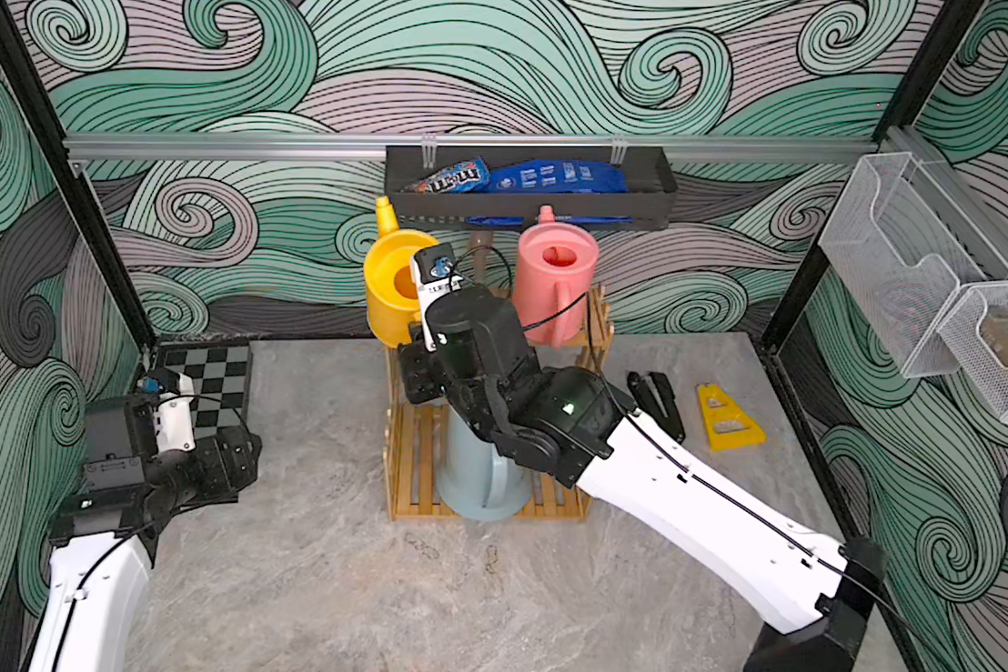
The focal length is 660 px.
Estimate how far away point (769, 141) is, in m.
0.97
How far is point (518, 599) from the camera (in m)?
0.92
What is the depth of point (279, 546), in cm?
96.8
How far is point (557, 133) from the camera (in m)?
0.97
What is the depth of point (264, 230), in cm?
110.9
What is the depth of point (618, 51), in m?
0.88
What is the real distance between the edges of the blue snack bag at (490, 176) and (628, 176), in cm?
20.1
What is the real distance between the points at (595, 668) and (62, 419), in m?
0.85
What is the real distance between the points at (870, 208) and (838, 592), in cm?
63.5
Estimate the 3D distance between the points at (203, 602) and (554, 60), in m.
0.88
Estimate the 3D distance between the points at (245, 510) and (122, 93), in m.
0.62
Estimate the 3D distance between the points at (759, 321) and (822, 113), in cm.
41.1
